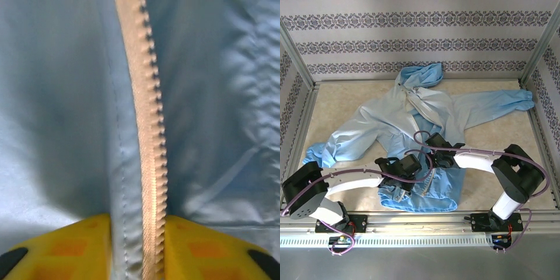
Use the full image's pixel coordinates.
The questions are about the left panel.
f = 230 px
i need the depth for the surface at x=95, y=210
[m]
0.094
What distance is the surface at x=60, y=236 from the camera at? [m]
0.071
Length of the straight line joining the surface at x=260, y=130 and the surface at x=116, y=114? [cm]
6.4
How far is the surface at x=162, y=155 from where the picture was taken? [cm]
8.9
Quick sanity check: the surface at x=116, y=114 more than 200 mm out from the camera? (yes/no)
No.
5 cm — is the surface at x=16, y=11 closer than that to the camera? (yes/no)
No.
